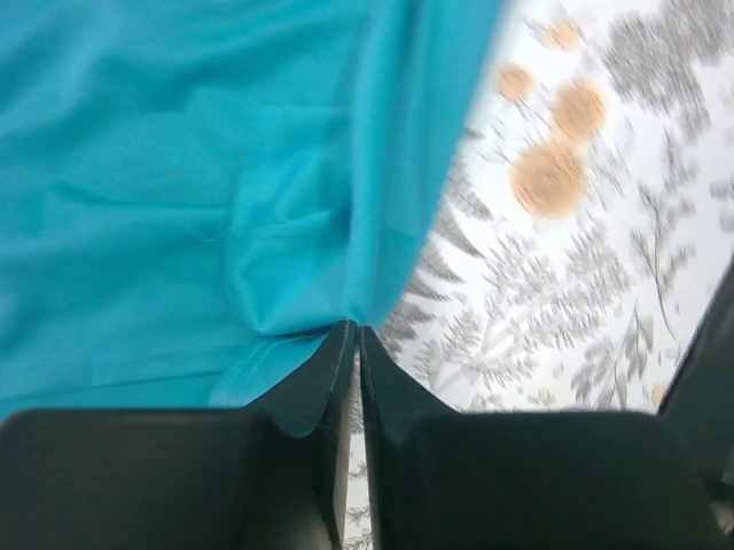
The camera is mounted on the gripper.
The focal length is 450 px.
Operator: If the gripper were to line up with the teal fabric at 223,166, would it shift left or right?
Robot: left
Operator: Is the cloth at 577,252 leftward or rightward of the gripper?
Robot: Right, no doubt.
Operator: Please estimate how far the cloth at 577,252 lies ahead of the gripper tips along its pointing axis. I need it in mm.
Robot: 90 millimetres along the approach axis.
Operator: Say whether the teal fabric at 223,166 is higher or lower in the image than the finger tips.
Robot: The teal fabric at 223,166 is higher in the image.
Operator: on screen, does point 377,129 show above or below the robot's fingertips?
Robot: Point 377,129 appears above the robot's fingertips in the photo.
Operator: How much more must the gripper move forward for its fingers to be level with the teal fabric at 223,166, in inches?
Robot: Roughly 4.7 inches.
